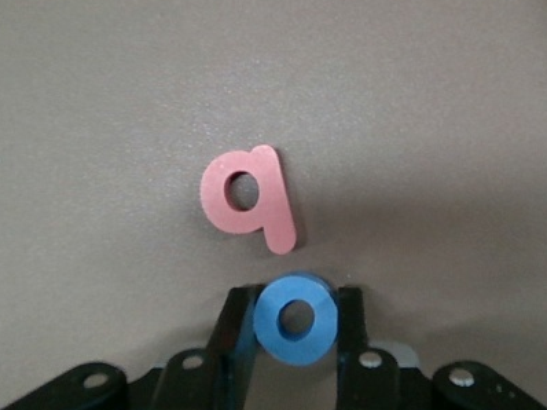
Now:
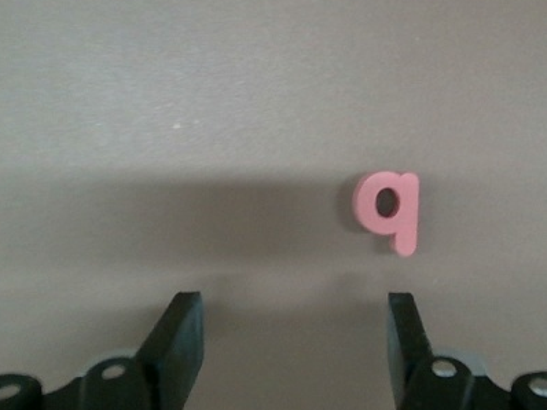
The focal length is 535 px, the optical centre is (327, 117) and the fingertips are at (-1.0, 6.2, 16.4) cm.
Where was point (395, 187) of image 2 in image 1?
[246, 169]
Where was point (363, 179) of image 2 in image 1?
[205, 170]
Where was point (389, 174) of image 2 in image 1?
[234, 153]
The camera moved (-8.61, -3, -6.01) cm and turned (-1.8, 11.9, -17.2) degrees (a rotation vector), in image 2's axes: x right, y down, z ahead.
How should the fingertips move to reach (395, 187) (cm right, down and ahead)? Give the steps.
Same point in image 1: (246, 169)
Lens distortion: small
Corrected for the turn = (246, 169) rotated by (1.8, -11.9, 17.2) degrees = (119, 110)
Parallax in x = 119 - 395 = -276 px
Pixels from centre = 119 - 327 = -208 px
Depth = (focal length · move right - pixels from centre · move ahead) / parallax = (535 · (-8.61) - (-208) · (-6.01)) / (-276) = (-4606.35 - 1250.08) / (-276) = -5856.43 / (-276) = 21.2 cm
Right of the camera = (x - centre x) · depth / focal length = (395 - 327) · 21.2 / 535 = 2.7 cm
Down from the camera = (y - centre y) · depth / focal length = (187 - 117) · 21.2 / 535 = 2.8 cm
Offset = (right, down, depth) - fingertips = (2.7, 2.8, 21.2) - (-1.0, 6.2, 16.4) = (3.7, -3.4, 4.8) cm
Between the fingers? no
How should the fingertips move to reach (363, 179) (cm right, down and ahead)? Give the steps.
Same point in image 1: (205, 170)
Lens distortion: small
Corrected for the turn = (205, 170) rotated by (1.8, -11.9, 17.2) degrees = (74, 98)
Parallax in x = 74 - 363 = -289 px
Pixels from centre = 74 - 327 = -253 px
Depth = (focal length · move right - pixels from centre · move ahead) / parallax = (535 · (-8.61) - (-253) · (-6.01)) / (-289) = (-4606.35 - 1520.53) / (-289) = -6126.88 / (-289) = 21.2 cm
Right of the camera = (x - centre x) · depth / focal length = (363 - 327) · 21.2 / 535 = 1.4 cm
Down from the camera = (y - centre y) · depth / focal length = (179 - 117) · 21.2 / 535 = 2.5 cm
Offset = (right, down, depth) - fingertips = (1.4, 2.5, 21.2) - (-1.0, 6.2, 16.4) = (2.4, -3.7, 4.8) cm
Between the fingers? no
